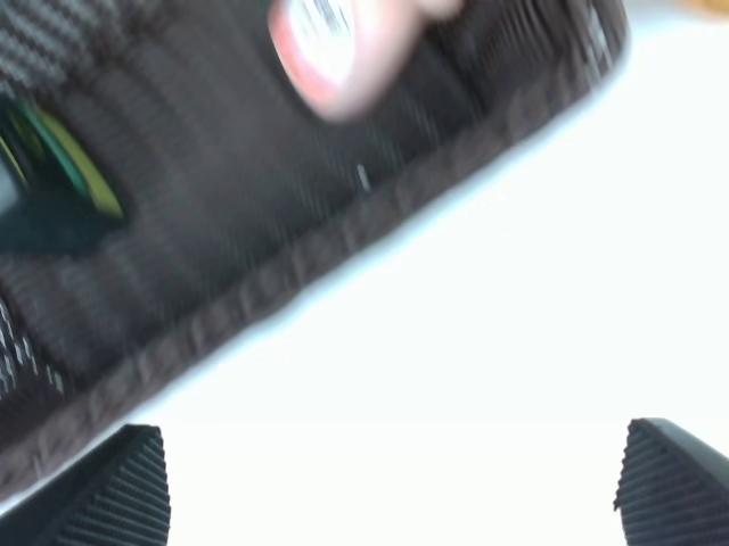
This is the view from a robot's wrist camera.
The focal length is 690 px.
For this image, determine the depth of pixel (42,281). A rough figure will do. Reply in plain English.

Looking through the camera, pixel (42,281) is about 32 cm away.

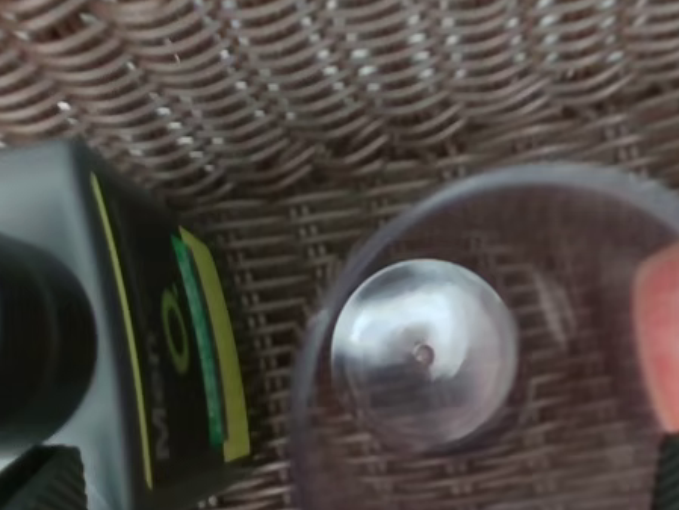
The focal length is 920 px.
For this image, determine the depth of the green pump bottle @ (144,345). A rough figure will do. Reply in plain English.

Looking through the camera, the green pump bottle @ (144,345) is about 15 cm away.

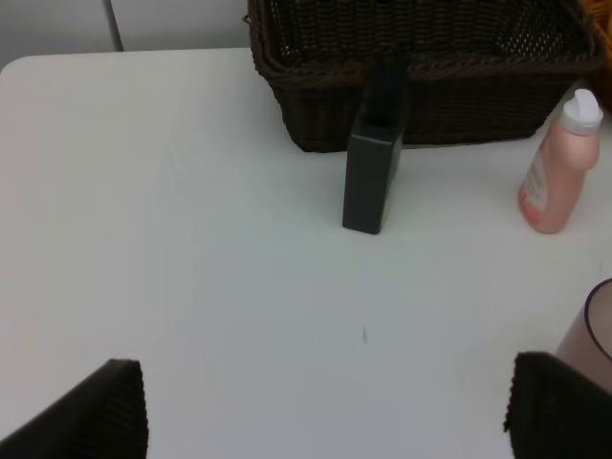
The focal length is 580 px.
For this image, determine the depth of pixel (47,266). A rough figure will do. Reply in plain English.

Looking through the camera, pixel (47,266) is about 46 cm away.

